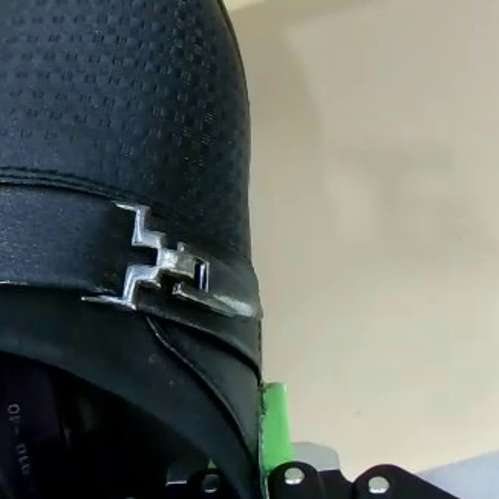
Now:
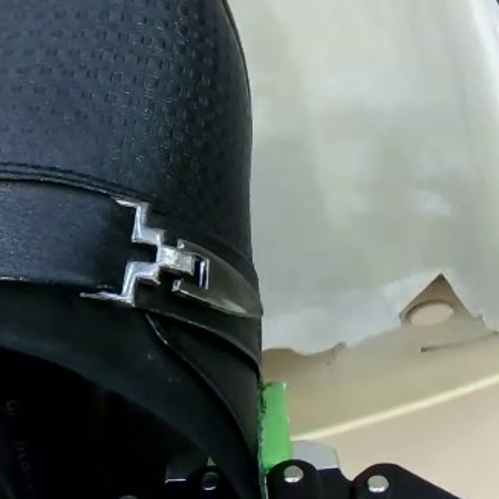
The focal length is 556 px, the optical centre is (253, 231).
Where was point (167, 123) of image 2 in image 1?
moved
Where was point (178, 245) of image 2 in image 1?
moved
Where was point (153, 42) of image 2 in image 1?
moved
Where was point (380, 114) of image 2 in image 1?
out of view
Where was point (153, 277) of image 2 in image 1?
moved
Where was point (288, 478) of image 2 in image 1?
on the gripper
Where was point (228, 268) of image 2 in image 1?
on the gripper
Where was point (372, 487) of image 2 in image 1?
on the gripper
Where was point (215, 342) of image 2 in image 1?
on the gripper
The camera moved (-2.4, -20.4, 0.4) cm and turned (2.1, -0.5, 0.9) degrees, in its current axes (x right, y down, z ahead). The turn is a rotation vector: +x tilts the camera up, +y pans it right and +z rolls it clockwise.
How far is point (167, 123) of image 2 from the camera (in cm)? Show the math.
In image 1: it moved, so can't triangulate
Depth ≈ 11.3 cm
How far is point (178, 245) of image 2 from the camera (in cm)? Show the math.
In image 1: it moved, so can't triangulate
Depth ≈ 10.3 cm
